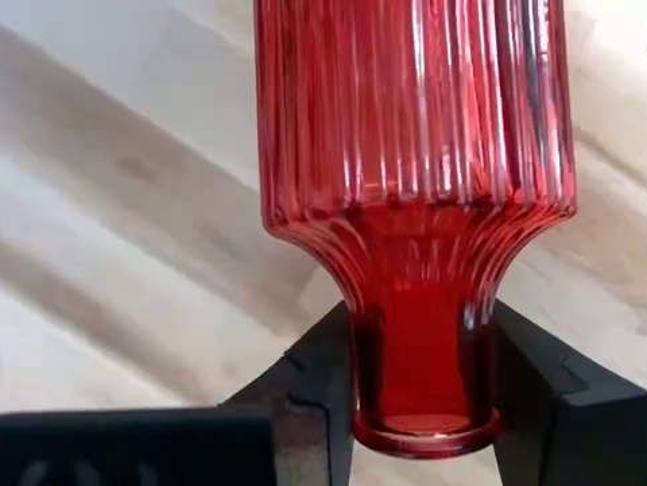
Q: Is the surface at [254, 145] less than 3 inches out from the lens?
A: No
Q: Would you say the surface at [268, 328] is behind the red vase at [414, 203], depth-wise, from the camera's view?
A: Yes
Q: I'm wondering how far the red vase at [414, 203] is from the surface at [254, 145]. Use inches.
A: 4.7 inches
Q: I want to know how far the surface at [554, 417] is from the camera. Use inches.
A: 2.4 inches
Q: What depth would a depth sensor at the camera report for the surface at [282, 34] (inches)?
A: 3.4 inches
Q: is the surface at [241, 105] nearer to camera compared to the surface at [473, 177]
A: No
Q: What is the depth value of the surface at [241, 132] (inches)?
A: 7.0 inches
